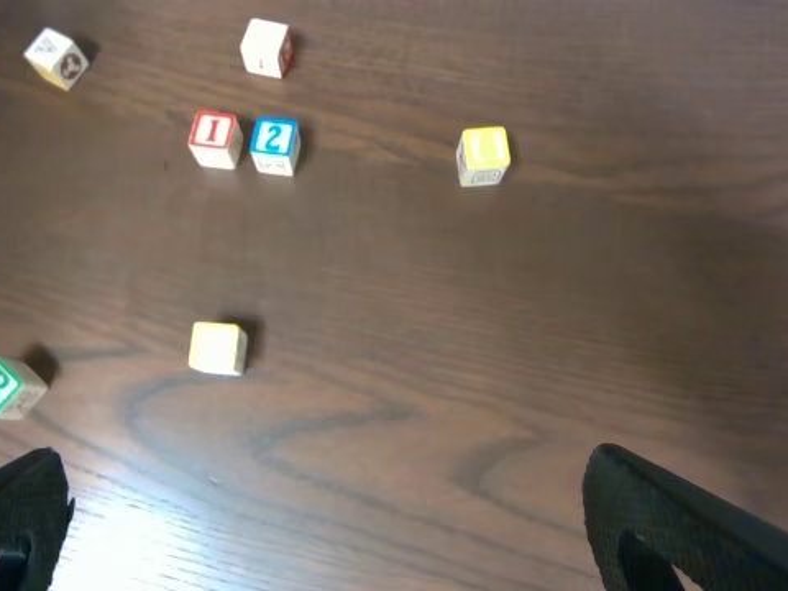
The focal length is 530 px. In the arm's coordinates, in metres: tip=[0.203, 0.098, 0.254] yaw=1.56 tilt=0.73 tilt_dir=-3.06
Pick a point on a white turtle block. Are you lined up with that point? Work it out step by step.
White turtle block: at (53, 54)
Going straight down, the gripper lands at: (351, 467)
Gap right in the picture ≈ -0.233 m
Gap up in the picture ≈ 0.309 m
Picture right, in the arm's axes = (cos(yaw), sin(yaw)) = (cos(1.56), sin(1.56)) = (0.011, 1.000)
Picture up, in the arm's axes = (-sin(yaw), cos(yaw)) = (-1.000, 0.011)
Move = gap right × picture right + gap up × picture up = -0.233 × (0.011, 1.000) + 0.309 × (-1.000, 0.011) = (-0.312, -0.230) m
Goal = tip + move = (0.203, 0.098) + (-0.312, -0.230) = (-0.109, -0.132) m
Length of the move = √((-0.312)² + (-0.230)²) = 0.388 m
Lined up (within 0.02 m)? 0.388 ≥ 0.02, so no
